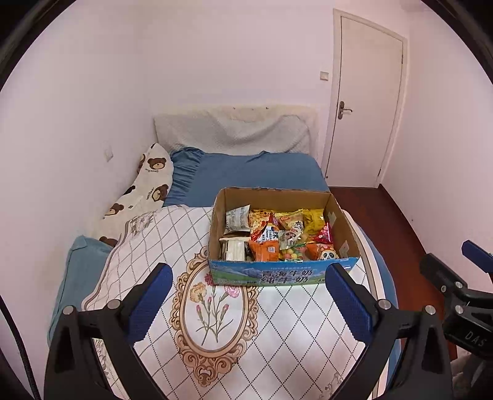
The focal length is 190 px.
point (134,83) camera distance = 1.113 m.
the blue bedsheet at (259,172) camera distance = 1.473 m.
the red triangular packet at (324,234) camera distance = 0.494 m.
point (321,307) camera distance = 0.373 m.
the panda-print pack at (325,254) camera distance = 0.421 m.
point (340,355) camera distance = 0.285 m.
